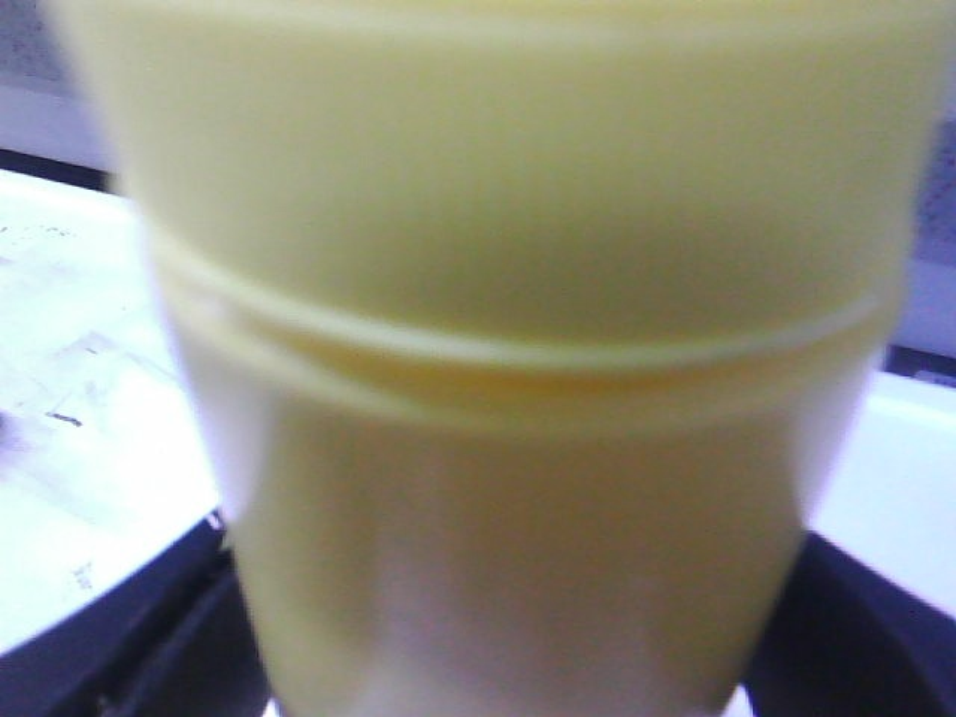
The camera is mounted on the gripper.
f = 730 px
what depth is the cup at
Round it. The cup sits about 6 inches away.
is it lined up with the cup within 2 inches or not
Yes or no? Yes
